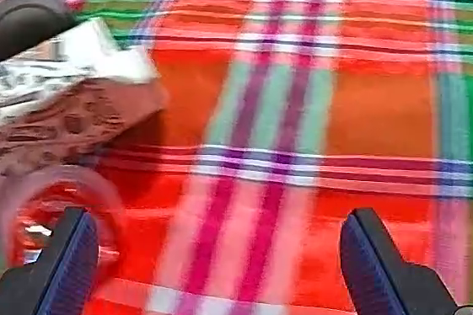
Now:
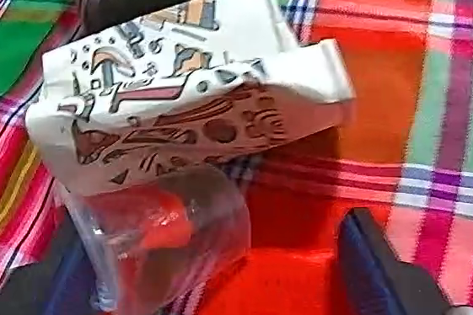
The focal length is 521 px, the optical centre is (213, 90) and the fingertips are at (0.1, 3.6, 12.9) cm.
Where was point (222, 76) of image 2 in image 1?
[67, 79]
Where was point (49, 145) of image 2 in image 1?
out of view
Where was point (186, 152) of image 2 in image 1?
[52, 146]
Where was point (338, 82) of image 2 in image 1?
[144, 76]
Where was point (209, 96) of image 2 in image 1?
[59, 93]
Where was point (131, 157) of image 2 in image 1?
[13, 155]
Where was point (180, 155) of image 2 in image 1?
[48, 150]
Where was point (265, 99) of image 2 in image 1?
[98, 90]
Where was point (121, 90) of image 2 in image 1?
[0, 100]
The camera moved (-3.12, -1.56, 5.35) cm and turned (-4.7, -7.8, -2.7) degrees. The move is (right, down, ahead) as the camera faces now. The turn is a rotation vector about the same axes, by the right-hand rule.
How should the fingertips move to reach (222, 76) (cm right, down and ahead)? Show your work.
Match in image 1: (67, 79)
Lens distortion: too large to triangulate
Depth ~ 11.4 cm
Right of the camera = (x - centre x) * depth / focal length = (222 - 213) * 11.4 / 521 = 0.2 cm
Down from the camera = (y - centre y) * depth / focal length = (76 - 90) * 11.4 / 521 = -0.3 cm
Offset = (right, down, depth) - fingertips = (0.2, -0.3, 11.4) - (0.1, 3.6, 12.9) = (0.1, -3.9, -1.5) cm
Between the fingers? no
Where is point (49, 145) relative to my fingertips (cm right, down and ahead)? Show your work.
Match in image 1: out of view, so can't triangulate
Depth ~ 11.6 cm
Right of the camera ~ -3.8 cm
Down from the camera ~ 1.3 cm
Offset = (right, down, depth) - fingertips = (-3.8, 1.3, 11.6) - (0.1, 3.6, 12.9) = (-3.9, -2.3, -1.3) cm
Between the fingers? no
